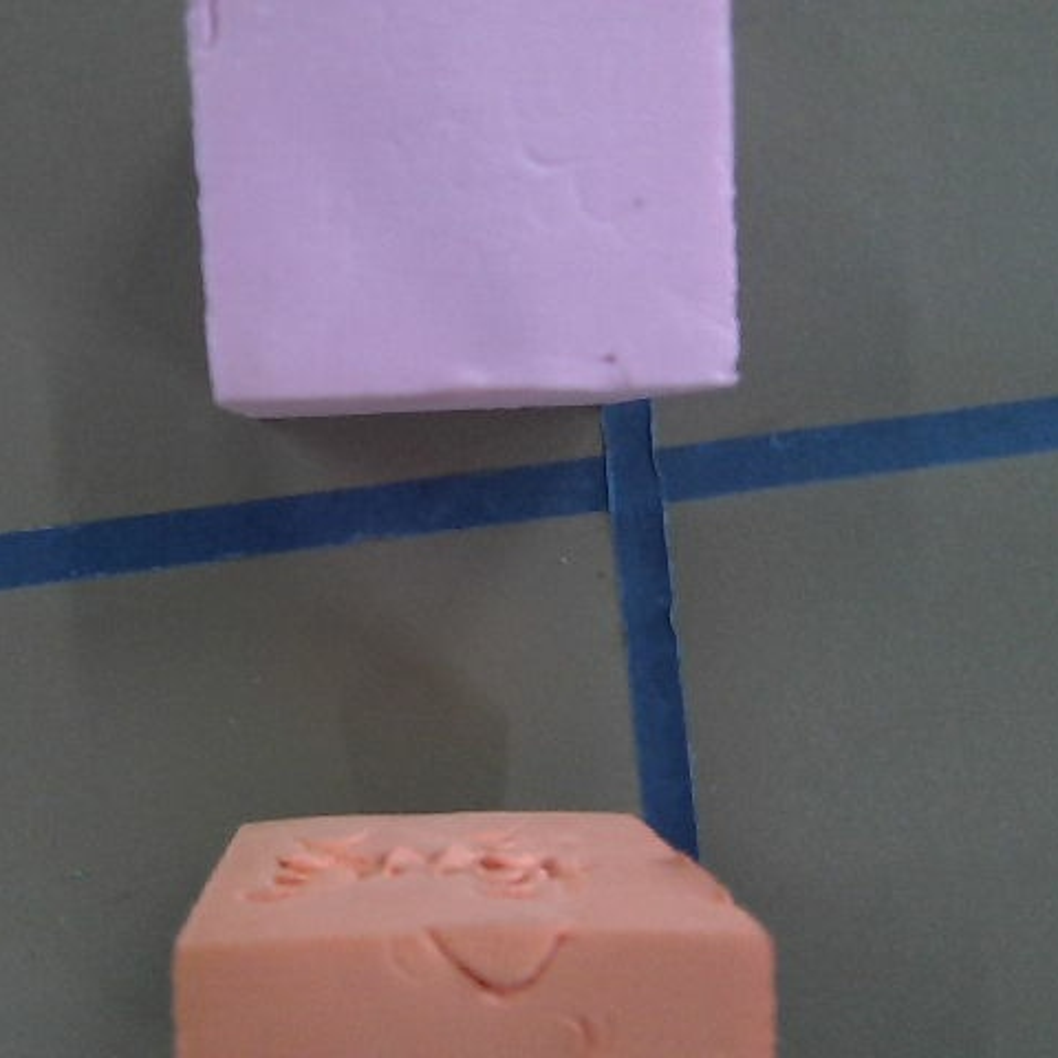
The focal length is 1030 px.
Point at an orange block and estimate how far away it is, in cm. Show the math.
Pixel: (470, 946)
Edge pixels: (179, 935), (768, 935)
Apparent size = 768 − 179 = 589 px
Real size ≈ 6.3 cm
Depth = focal length × real size ÷ apparent size = 1030 × 6.3 ÷ 589 = 11.0 cm
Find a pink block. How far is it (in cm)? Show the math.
Pixel: (466, 199)
Edge pixels: (199, 209), (735, 196)
Apparent size = √((735 − 199)² + (209 − 196)²) = 536 px
Real size ≈ 6.2 cm
Depth = focal length × real size ÷ apparent size = 1030 × 6.2 ÷ 536 = 11.9 cm
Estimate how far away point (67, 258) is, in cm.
17.3
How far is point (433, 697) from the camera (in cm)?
18.2
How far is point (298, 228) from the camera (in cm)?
11.7
